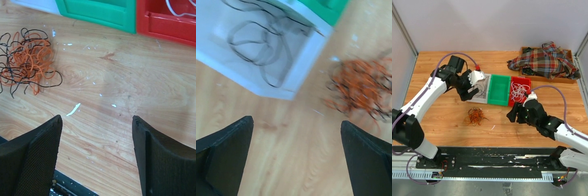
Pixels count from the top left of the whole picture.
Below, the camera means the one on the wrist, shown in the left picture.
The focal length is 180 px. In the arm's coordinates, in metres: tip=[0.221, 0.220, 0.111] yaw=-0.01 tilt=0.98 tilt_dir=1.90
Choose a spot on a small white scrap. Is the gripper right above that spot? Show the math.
Small white scrap: pixel (74, 110)
Going straight down, the gripper lands at: (133, 113)
Offset right in the image ≈ -0.100 m
Offset up in the image ≈ 0.003 m
Image right, in the arm's axes = (cos(yaw), sin(yaw)) = (cos(-0.01), sin(-0.01)) = (1.000, -0.010)
Image up, in the arm's axes = (-sin(yaw), cos(yaw)) = (0.010, 1.000)
Move = offset right * image right + offset up * image up = -0.100 * (1.000, -0.010) + 0.003 * (0.010, 1.000) = (-0.100, 0.004) m
Goal = tip + move = (0.221, 0.220) + (-0.100, 0.004) = (0.121, 0.224) m
Distance to move = sqrt((-0.100)^2 + 0.004^2) = 0.100 m
Lined up (within 0.02 m)? 0.100 >= 0.02, so no
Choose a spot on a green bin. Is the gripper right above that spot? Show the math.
Green bin: pixel (100, 12)
Going straight down, the gripper lands at: (133, 113)
Offset right in the image ≈ -0.025 m
Offset up in the image ≈ 0.124 m
Image right, in the arm's axes = (cos(yaw), sin(yaw)) = (cos(-0.01), sin(-0.01)) = (1.000, -0.010)
Image up, in the arm's axes = (-sin(yaw), cos(yaw)) = (0.010, 1.000)
Move = offset right * image right + offset up * image up = -0.025 * (1.000, -0.010) + 0.124 * (0.010, 1.000) = (-0.024, 0.124) m
Goal = tip + move = (0.221, 0.220) + (-0.024, 0.124) = (0.197, 0.344) m
Distance to move = sqrt((-0.024)^2 + 0.124^2) = 0.126 m
Lined up (within 0.02 m)? 0.126 >= 0.02, so no
